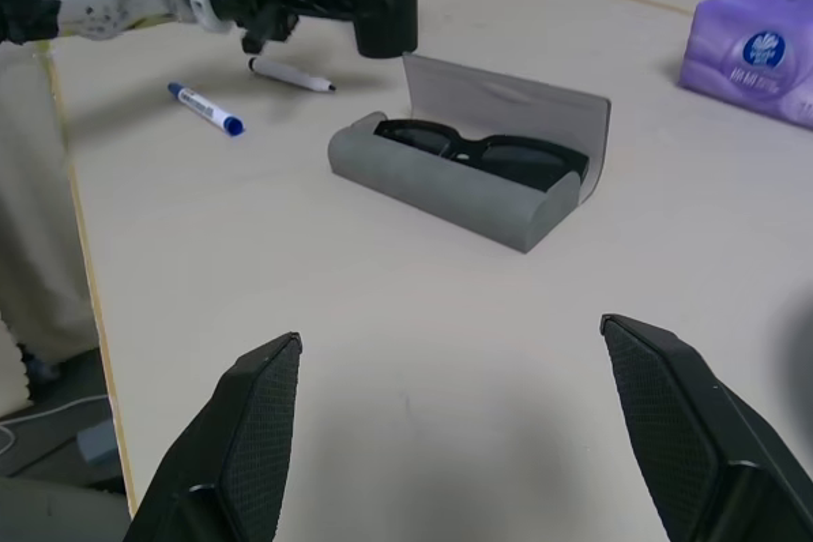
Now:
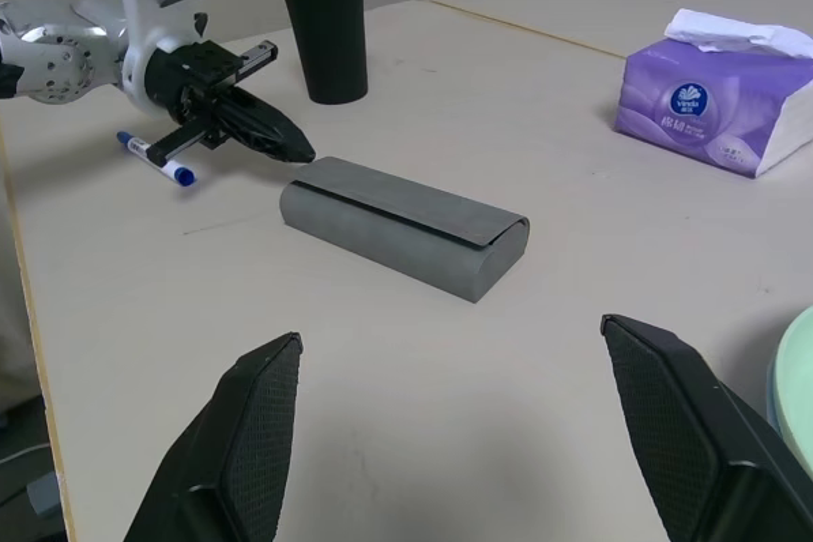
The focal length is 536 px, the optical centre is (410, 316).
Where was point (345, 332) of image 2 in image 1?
[391, 278]
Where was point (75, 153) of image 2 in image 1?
[127, 104]
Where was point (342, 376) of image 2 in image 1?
[388, 320]
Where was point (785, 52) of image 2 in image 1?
out of view
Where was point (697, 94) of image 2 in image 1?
[774, 43]
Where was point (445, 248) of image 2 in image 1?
[497, 196]
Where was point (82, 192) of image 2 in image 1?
[133, 141]
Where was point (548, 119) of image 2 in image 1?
[606, 74]
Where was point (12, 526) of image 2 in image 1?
[64, 471]
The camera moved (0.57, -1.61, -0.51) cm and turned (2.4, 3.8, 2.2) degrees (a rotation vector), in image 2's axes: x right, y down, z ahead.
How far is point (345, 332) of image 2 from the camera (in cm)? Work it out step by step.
In image 1: (391, 278)
Lens distortion: small
Without the rotation = (391, 278) rotated by (-2.4, -3.8, -2.2) degrees = (354, 302)
Shift in y = 302 - 332 = -30 px
Pixels from centre = 302 - 316 = -14 px
Depth = (focal length · move down - pixels from centre · move ahead) / shift = (536 · (-1.61) - (-14) · (-0.51)) / (-30) = (-862.96 - 7.14) / (-30) = -870.1 / (-30) = 29.0 cm
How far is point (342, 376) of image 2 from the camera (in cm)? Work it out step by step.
In image 1: (388, 320)
Lens distortion: small
Without the rotation = (388, 320) rotated by (-2.4, -3.8, -2.2) degrees = (353, 344)
Shift in y = 344 - 376 = -32 px
Pixels from centre = 344 - 316 = 28 px
Depth = (focal length · move down - pixels from centre · move ahead) / shift = (536 · (-1.61) - 28 · (-0.51)) / (-32) = (-862.96 - (-14.28)) / (-32) = -848.68 / (-32) = 26.5 cm
